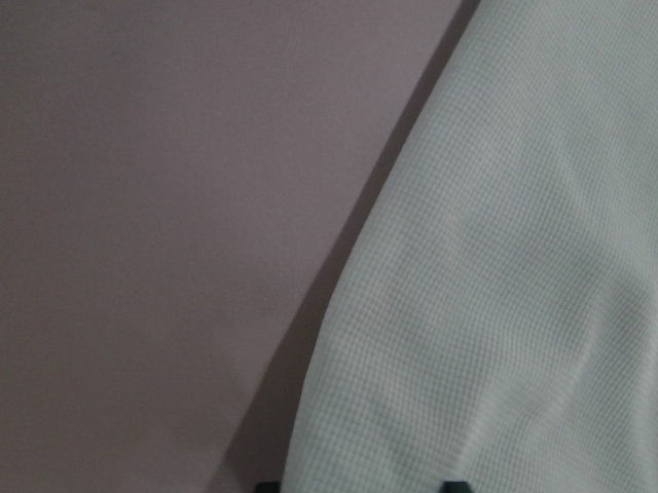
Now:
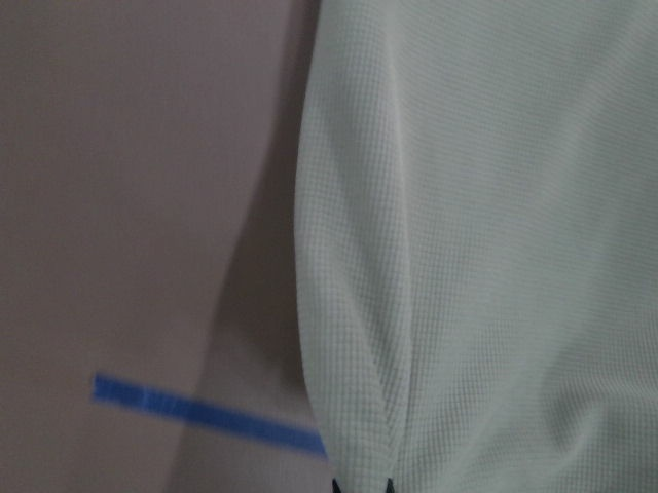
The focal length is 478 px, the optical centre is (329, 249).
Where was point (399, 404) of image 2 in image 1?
out of view
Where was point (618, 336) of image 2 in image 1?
out of view
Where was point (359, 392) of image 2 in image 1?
out of view
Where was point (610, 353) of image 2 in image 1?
out of view
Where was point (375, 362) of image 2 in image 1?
out of view
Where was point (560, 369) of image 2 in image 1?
out of view
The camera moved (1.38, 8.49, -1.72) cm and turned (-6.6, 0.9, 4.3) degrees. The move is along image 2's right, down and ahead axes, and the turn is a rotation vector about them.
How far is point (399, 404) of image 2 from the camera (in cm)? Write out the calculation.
In image 1: out of view, so can't triangulate
Estimated depth ≈ 15.7 cm
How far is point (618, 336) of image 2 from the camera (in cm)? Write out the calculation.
In image 1: out of view, so can't triangulate
Estimated depth ≈ 22.8 cm
